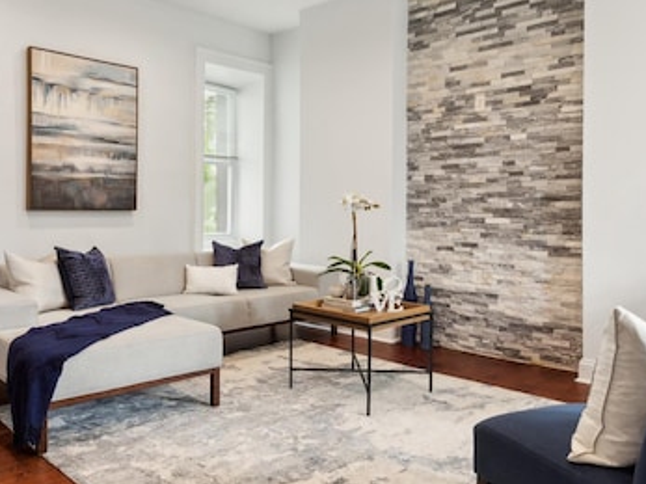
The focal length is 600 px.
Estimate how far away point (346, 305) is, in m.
3.663
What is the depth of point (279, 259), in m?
5.195
